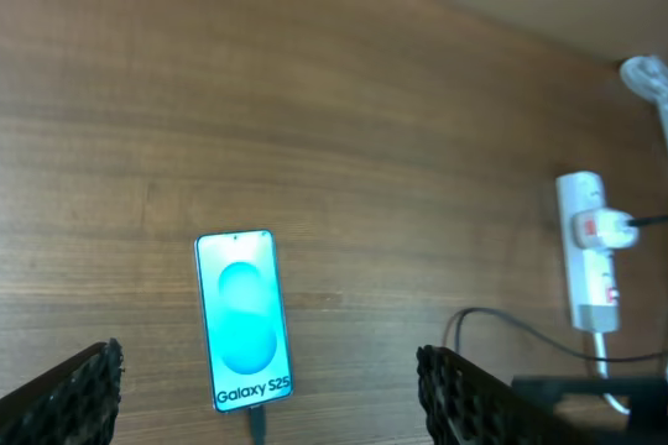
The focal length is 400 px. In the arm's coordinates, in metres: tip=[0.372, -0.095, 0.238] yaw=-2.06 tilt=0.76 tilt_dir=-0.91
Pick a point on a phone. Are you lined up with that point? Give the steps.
Phone: at (235, 255)
Where the gripper would land if lowered vertically: (162, 327)
Gap right in the image ≈ 0.057 m
Gap up in the image ≈ 0.061 m
Image right, in the arm's axes = (cos(yaw), sin(yaw)) = (cos(-2.06), sin(-2.06)) = (-0.470, -0.883)
Image up, in the arm's axes = (-sin(yaw), cos(yaw)) = (0.883, -0.470)
Move = gap right · image right + gap up · image up = 0.057 · (-0.470, -0.883) + 0.061 · (0.883, -0.470) = (0.027, -0.079) m
New position = tip + move = (0.372, -0.095) + (0.027, -0.079) = (0.399, -0.174) m
Distance to move = √(0.027² + (-0.079)²) = 0.083 m
Lined up (within 0.02 m)? 0.083 ≥ 0.02, so no
